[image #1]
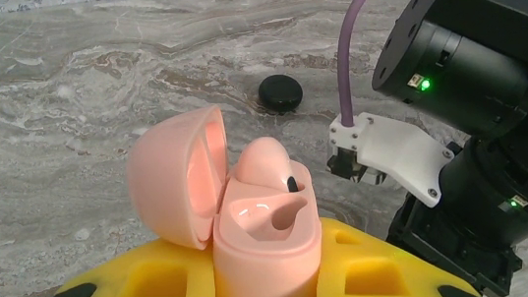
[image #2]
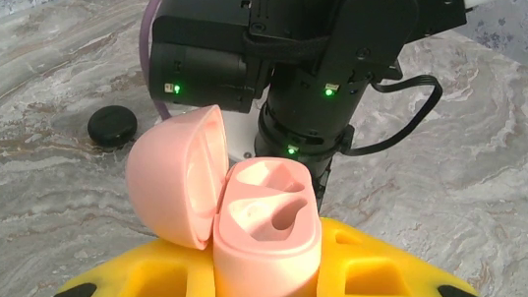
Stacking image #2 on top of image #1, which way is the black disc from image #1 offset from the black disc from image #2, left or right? right
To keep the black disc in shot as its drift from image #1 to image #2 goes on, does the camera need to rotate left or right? left
